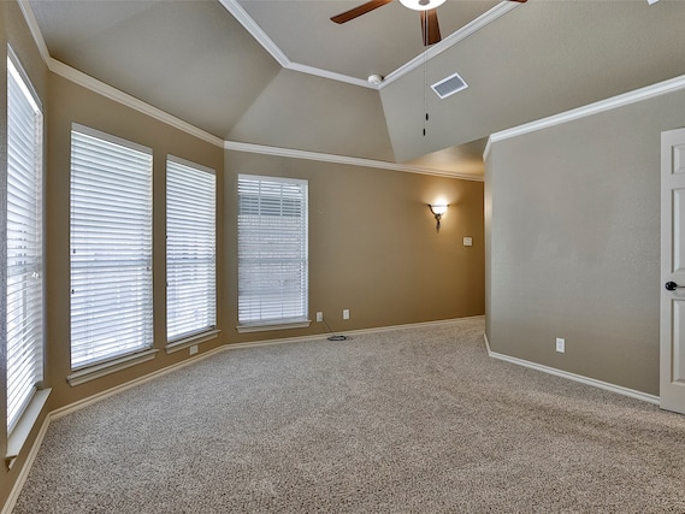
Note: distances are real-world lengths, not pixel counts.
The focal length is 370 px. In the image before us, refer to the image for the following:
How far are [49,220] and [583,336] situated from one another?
4.51 m

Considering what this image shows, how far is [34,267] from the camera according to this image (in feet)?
8.13

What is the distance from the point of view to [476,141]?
4298 mm

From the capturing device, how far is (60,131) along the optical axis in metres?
2.84

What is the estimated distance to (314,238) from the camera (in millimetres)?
5112

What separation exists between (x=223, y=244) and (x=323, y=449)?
299cm

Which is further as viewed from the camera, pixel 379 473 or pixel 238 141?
pixel 238 141

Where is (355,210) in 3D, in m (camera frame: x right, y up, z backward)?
(0.20, 0.68, -5.36)

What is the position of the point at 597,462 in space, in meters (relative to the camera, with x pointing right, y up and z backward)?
(1.46, -1.18, -2.07)

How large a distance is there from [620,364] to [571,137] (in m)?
2.09

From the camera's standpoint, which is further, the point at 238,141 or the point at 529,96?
the point at 238,141

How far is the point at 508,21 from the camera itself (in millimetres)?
2923

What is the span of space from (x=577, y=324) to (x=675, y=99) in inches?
78.4

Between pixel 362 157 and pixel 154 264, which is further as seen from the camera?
pixel 362 157

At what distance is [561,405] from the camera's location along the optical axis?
288cm

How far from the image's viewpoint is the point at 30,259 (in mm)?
2410

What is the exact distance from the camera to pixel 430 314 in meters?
5.91

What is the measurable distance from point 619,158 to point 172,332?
14.8ft

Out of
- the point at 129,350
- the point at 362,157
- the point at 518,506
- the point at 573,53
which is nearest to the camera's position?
the point at 518,506

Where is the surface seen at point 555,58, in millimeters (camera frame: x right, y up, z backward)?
(1754, 1631, -2987)

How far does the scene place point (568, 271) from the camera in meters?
3.50

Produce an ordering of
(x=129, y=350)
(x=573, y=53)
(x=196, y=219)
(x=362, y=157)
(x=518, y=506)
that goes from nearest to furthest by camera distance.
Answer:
1. (x=518, y=506)
2. (x=573, y=53)
3. (x=129, y=350)
4. (x=196, y=219)
5. (x=362, y=157)

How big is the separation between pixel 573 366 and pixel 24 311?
4.32 metres
